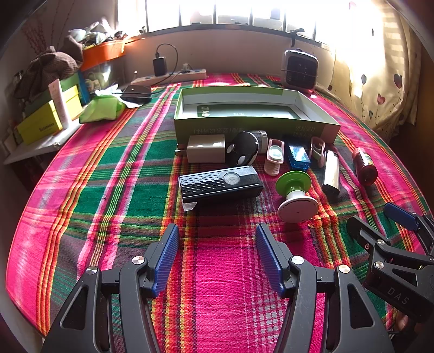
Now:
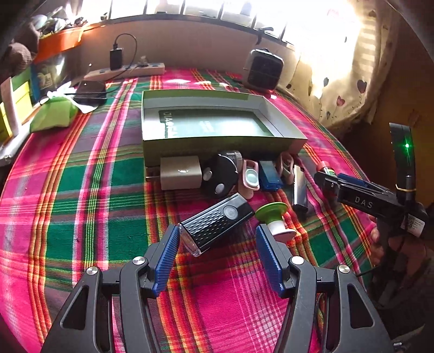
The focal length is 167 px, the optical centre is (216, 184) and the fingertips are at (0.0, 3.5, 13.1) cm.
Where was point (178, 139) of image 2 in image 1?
[206, 118]
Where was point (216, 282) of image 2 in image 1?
[220, 249]
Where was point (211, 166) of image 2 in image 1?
[236, 142]
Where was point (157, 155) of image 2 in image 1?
[187, 134]
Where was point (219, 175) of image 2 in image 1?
[242, 149]
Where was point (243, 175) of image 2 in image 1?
[267, 151]
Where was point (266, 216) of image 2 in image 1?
[288, 187]
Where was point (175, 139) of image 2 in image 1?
[203, 119]
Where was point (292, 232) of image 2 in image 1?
[313, 201]
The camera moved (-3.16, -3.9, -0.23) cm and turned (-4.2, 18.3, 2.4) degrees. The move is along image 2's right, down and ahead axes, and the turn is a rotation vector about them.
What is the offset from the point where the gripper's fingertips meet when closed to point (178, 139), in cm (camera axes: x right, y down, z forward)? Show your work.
Match in image 1: (206, 118)
Lens distortion: small
Corrected for the turn = (206, 118) rotated by (4.2, -18.3, -2.4) degrees = (145, 99)
Shift in y = 99 - 139 = -40 px
Pixels from centre = 99 - 184 = -85 px
Depth = (focal length * move down - pixels from centre * move ahead) / shift = (167 * (-3.9) - (-85) * (-0.23)) / (-40) = (-651.3 - 19.55) / (-40) = -670.85 / (-40) = 16.8 cm
Right of the camera: about -4.0 cm
Down from the camera: about -4.7 cm
Offset = (right, down, depth) - fingertips = (-4.0, -4.7, 16.8) - (0.0, 3.5, 13.1) = (-4.0, -8.2, 3.7) cm
Between the fingers? no
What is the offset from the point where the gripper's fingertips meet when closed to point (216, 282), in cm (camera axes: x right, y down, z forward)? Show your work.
Match in image 1: (220, 249)
Lens distortion: significant, but it mostly cancels in the depth
Corrected for the turn = (220, 249) rotated by (4.2, -18.3, -2.4) degrees = (168, 238)
Shift in x = 168 - 216 = -48 px
Pixels from centre = 168 - 216 = -48 px
Depth = (focal length * move right - pixels from centre * move ahead) / shift = (167 * (-3.16) - (-48) * (-0.23)) / (-48) = (-527.72 - 11.04) / (-48) = -538.76 / (-48) = 11.2 cm
Right of the camera: about 0.0 cm
Down from the camera: about 7.5 cm
Offset = (right, down, depth) - fingertips = (0.0, 7.5, 11.2) - (0.0, 3.5, 13.1) = (0.0, 4.0, -1.9) cm
Between the fingers? no
